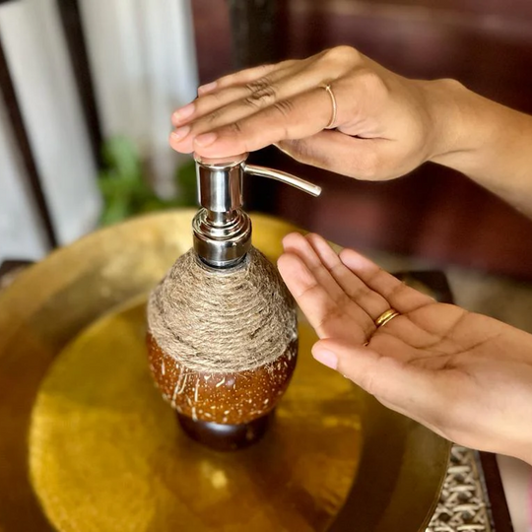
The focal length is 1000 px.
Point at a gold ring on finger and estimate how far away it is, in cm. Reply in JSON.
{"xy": [333, 104], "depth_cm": 53.3}
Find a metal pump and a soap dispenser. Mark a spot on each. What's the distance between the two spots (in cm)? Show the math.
Metal pump: at (228, 208), depth: about 51.5 cm
Soap dispenser: at (224, 316), depth: about 52.6 cm
Difference in the image plane: about 5.6 cm
Depth difference = 52.6 - 51.5 = 1.1 cm
Total distance = sqrt(difference in the image plane^2 + depth difference^2) = sqrt(5.6^2 + 1.1^2) = 5.7 cm
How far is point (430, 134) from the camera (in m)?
0.599
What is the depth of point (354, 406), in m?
0.629
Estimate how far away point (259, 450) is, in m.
0.602
